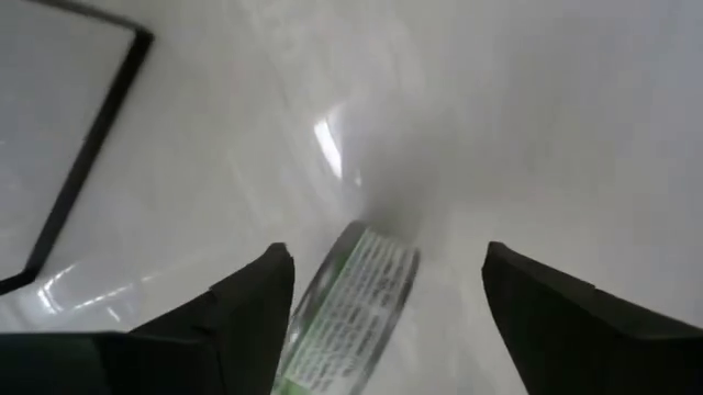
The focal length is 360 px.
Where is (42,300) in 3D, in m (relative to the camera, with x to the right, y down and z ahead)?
(-0.228, 0.072, 0.256)

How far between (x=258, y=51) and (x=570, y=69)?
15.2cm

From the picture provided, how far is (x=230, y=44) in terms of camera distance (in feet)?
0.614

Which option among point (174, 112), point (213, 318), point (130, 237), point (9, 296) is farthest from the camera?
point (9, 296)

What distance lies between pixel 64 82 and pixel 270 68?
13.2 centimetres

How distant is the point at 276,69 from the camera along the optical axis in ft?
0.610

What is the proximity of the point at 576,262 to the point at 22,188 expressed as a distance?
0.342 meters

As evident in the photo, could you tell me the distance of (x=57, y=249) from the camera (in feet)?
0.794

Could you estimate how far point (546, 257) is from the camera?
18.3 centimetres

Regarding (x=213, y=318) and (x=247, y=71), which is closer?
(x=213, y=318)

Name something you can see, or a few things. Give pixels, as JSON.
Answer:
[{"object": "tin", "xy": [352, 302]}]

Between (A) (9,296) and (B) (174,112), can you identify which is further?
(A) (9,296)

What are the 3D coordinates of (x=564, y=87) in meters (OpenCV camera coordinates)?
(0.097, -0.053, 0.164)

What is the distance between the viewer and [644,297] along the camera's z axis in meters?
0.178

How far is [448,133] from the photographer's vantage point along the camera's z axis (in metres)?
0.178

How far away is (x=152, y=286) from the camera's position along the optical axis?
234 mm

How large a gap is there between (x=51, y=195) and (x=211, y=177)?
0.120 m

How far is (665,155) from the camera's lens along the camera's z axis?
0.163m
